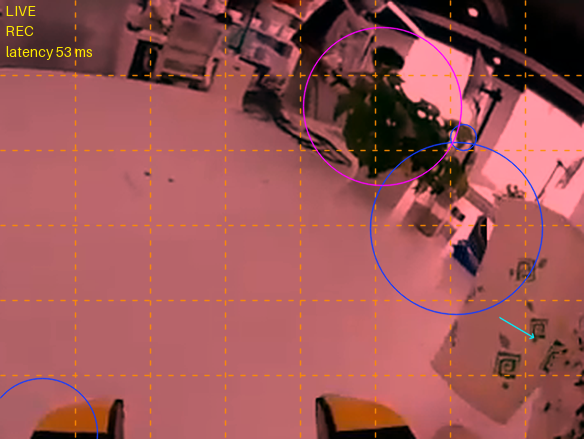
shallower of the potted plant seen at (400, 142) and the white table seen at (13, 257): The white table.
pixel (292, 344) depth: 31 cm.
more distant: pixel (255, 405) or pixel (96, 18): Pixel (96, 18).
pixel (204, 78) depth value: 281 cm.
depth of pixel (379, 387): 31 cm.
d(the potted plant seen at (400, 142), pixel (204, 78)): 253 cm.
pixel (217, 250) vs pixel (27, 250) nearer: Pixel (27, 250).
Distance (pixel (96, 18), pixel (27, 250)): 103 cm.
